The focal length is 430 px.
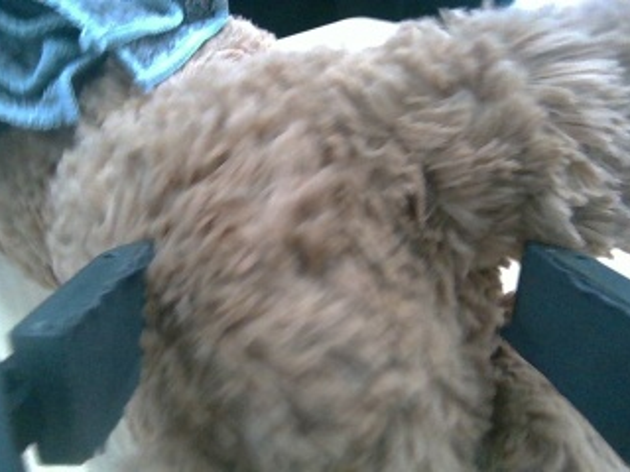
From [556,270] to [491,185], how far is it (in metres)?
0.021

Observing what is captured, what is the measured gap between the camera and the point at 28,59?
0.504 feet

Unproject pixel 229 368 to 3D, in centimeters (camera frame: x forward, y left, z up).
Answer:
(8.1, 1.6, -2.5)

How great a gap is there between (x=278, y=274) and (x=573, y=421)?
73mm

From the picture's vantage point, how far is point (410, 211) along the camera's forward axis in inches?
3.50

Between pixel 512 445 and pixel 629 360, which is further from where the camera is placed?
pixel 512 445

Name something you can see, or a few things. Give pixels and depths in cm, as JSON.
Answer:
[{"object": "plush toy", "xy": [315, 295], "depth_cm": 8.2}]

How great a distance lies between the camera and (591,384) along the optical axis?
0.255ft

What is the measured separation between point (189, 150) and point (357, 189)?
36 millimetres

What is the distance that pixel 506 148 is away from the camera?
0.285 feet

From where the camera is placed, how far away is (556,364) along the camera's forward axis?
0.278 ft

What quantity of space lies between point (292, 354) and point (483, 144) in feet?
0.186

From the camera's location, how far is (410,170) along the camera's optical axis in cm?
8.8

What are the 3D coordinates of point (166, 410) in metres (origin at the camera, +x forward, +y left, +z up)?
(0.087, 0.031, -0.036)

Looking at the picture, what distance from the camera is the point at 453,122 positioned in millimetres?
89

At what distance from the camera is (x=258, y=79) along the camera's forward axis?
93mm
